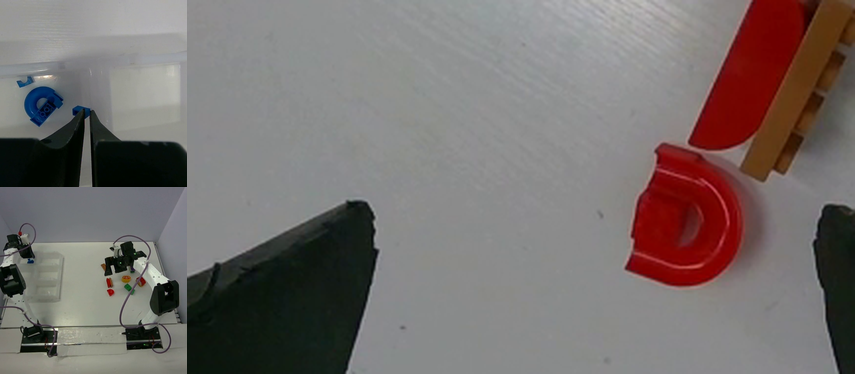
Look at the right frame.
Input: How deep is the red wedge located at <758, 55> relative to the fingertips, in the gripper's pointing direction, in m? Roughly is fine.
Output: 0.09 m
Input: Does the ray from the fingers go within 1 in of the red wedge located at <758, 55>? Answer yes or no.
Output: no
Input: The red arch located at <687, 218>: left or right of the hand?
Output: right
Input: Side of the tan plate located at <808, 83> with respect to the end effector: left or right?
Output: right
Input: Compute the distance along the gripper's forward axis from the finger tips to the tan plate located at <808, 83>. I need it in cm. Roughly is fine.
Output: 8 cm
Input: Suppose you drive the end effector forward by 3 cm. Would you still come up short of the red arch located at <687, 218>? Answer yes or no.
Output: yes
